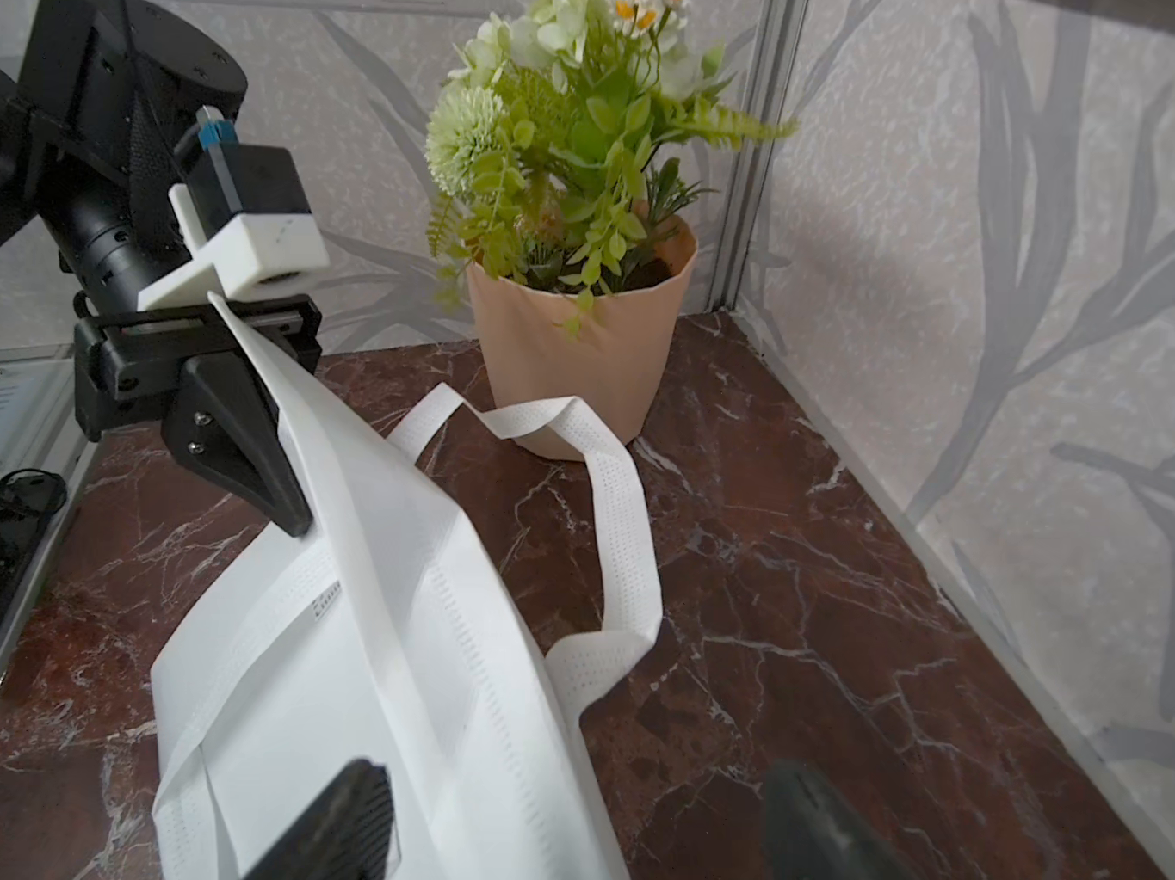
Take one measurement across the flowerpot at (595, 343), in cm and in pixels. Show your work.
Actual size ≈ 16.4 cm
Edge pixels: (486, 366), (673, 328)
Size in the image = √((673 - 486)² + (366 - 328)²) = 191 px
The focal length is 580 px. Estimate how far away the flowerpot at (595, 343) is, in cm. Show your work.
Depth = focal length × actual size / size in the image = 580 × 16.4 / 191 = 49.8 cm
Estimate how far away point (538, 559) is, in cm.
48.7
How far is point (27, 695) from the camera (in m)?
0.394
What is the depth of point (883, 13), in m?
0.508
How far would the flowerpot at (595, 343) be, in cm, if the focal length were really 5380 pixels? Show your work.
Depth = focal length × actual size / size in the image = 5380 × 16.4 / 191 = 461.9 cm
